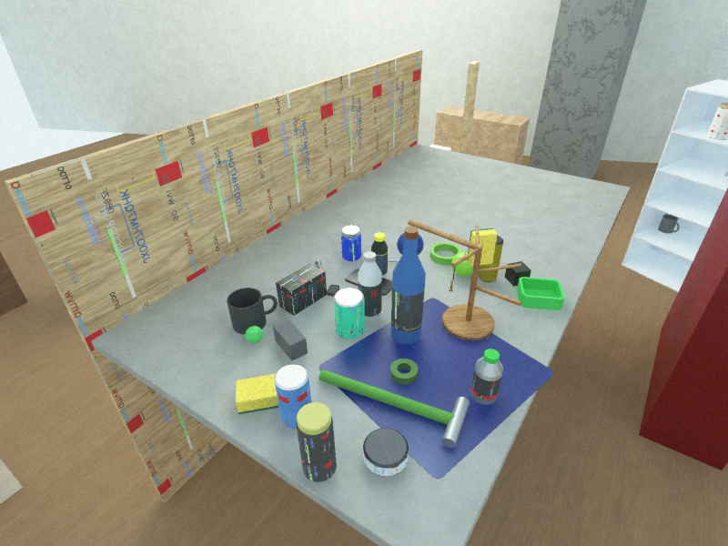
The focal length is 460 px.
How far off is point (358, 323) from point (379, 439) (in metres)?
0.323

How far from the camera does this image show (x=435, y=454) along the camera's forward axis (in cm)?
88.2

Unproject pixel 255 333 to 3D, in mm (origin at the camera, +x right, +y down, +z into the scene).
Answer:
(-264, 147, 1117)

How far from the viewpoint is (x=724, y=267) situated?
1.350 meters

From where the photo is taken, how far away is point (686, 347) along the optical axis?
149.6 cm

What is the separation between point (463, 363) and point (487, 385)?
0.134m

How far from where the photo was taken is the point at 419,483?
83.5cm

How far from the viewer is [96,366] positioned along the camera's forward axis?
1203 millimetres

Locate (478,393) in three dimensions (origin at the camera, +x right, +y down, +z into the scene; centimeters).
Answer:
(24.1, 25.4, 96.9)

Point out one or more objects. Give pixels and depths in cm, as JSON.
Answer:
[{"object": "cube", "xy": [517, 273], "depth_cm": 129.4}, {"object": "bottle", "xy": [380, 252], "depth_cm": 132.8}, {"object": "jar", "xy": [351, 243], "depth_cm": 139.5}]

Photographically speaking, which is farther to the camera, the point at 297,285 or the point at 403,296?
the point at 297,285

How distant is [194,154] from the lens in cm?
124.0

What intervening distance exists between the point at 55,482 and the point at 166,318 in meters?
0.944

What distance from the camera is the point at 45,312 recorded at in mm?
2429

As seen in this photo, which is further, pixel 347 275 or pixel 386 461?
pixel 347 275

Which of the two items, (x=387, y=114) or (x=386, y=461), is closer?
(x=386, y=461)

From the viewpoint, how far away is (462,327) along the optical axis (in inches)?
45.62

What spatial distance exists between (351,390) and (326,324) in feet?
0.796
